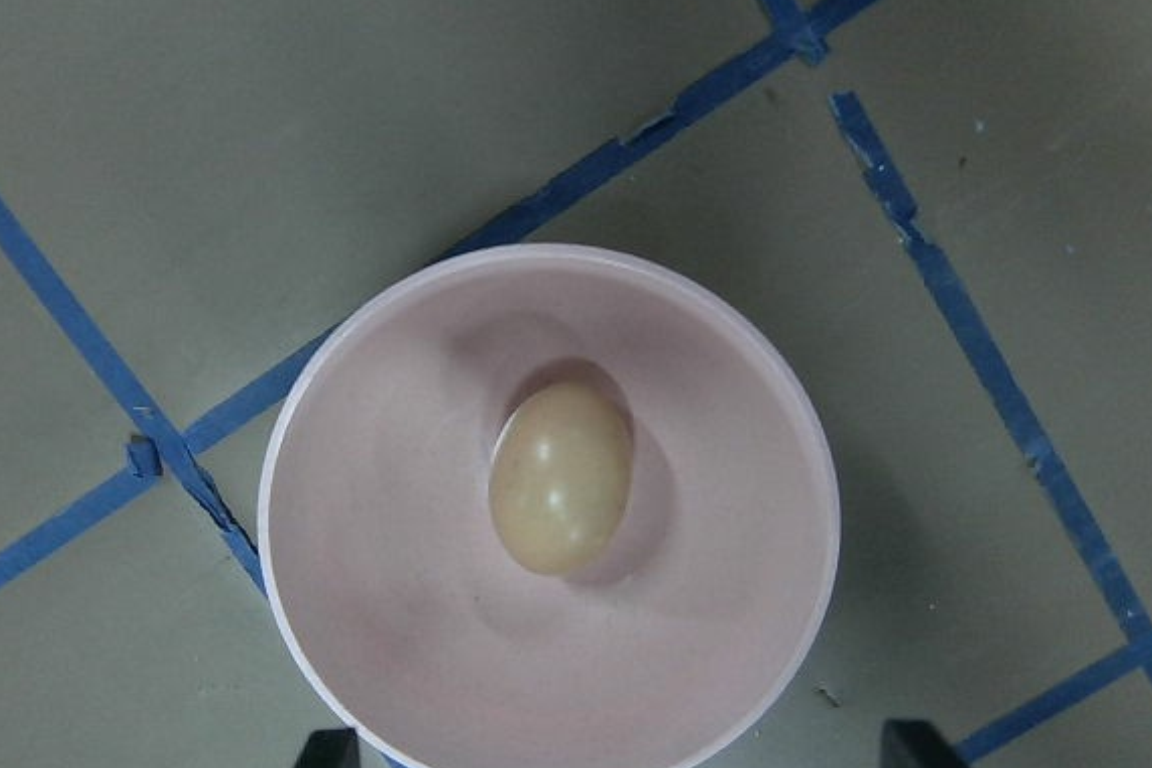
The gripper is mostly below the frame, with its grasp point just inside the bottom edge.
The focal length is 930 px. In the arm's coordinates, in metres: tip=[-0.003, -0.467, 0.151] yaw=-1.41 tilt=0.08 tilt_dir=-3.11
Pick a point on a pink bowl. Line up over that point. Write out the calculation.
Pink bowl: pixel (511, 682)
Going straight down, the gripper lands at: (589, 552)
Gap right in the image ~ -0.023 m
Gap up in the image ~ -0.044 m
Image right, in the arm's axes = (cos(yaw), sin(yaw)) = (cos(-1.41), sin(-1.41)) = (0.160, -0.987)
Image up, in the arm's axes = (-sin(yaw), cos(yaw)) = (0.987, 0.160)
Move = gap right * image right + gap up * image up = -0.023 * (0.160, -0.987) + (-0.044) * (0.987, 0.160) = (-0.047, 0.016) m
New position = tip + move = (-0.003, -0.467) + (-0.047, 0.016) = (-0.050, -0.451) m
Length of the move = sqrt((-0.047)**2 + 0.016**2) = 0.050 m
Lined up before moving (within 0.02 m)? 0.050 >= 0.02, so no
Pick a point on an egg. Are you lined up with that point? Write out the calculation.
Egg: pixel (561, 458)
Going straight down, the gripper lands at: (589, 552)
Gap right in the image ~ -0.008 m
Gap up in the image ~ 0.027 m
Image right, in the arm's axes = (cos(yaw), sin(yaw)) = (cos(-1.41), sin(-1.41)) = (0.160, -0.987)
Image up, in the arm's axes = (-sin(yaw), cos(yaw)) = (0.987, 0.160)
Move = gap right * image right + gap up * image up = -0.008 * (0.160, -0.987) + 0.027 * (0.987, 0.160) = (0.025, 0.012) m
New position = tip + move = (-0.003, -0.467) + (0.025, 0.012) = (0.022, -0.455) m
Length of the move = sqrt(0.025**2 + 0.012**2) = 0.028 m
Lined up (within 0.02 m)? 0.028 >= 0.02, so no
